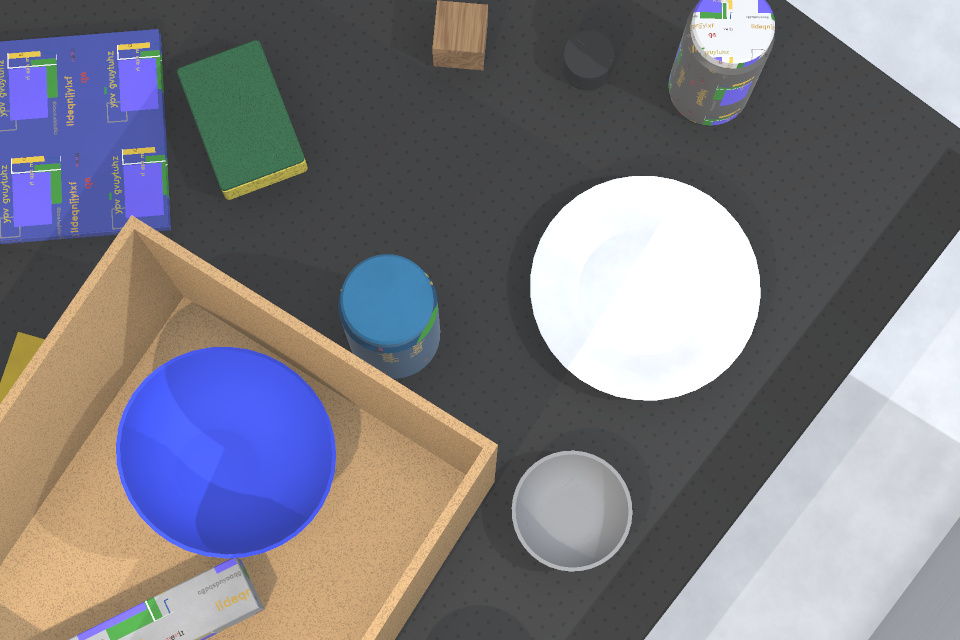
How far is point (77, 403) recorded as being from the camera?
135.6 cm

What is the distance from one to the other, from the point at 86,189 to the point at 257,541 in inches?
12.88

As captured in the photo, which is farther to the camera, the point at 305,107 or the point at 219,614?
the point at 305,107

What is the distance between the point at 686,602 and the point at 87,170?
3.396ft

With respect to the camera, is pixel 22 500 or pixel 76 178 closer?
pixel 22 500

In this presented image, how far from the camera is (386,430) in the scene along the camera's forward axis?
1.436m

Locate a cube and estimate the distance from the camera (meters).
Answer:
(460, 35), 1.463 meters

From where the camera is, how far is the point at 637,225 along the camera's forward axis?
1.469 meters

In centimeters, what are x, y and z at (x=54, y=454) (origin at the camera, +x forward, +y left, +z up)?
(137.7, 32.6, -10.3)

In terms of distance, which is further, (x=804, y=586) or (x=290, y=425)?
(x=804, y=586)

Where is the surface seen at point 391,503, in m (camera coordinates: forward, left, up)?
(1.424, 0.070, -0.145)

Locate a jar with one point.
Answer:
[720, 58]

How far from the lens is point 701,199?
1457 millimetres

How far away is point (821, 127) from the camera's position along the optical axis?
1492 millimetres

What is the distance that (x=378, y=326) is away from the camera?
1.318 m

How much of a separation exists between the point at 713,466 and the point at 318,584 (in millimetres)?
326

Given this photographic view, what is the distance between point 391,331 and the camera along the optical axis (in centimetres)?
131.7

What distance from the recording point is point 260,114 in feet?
4.782

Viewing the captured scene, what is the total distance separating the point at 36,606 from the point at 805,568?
3.591 ft
